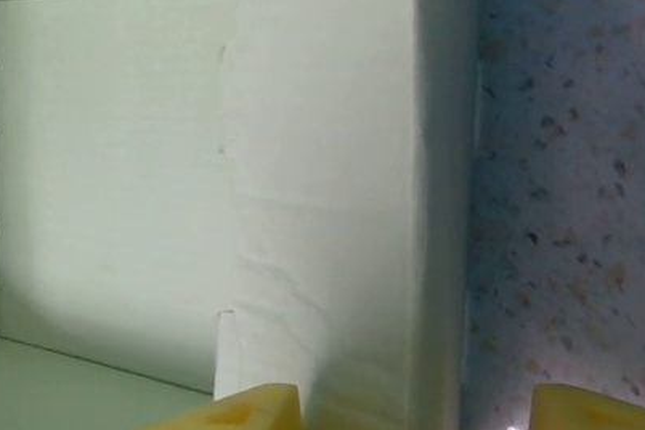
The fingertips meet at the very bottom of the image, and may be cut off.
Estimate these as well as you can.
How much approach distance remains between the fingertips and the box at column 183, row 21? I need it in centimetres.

8.3

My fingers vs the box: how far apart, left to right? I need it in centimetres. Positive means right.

-5.5

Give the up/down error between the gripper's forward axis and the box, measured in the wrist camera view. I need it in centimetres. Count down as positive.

-4.0

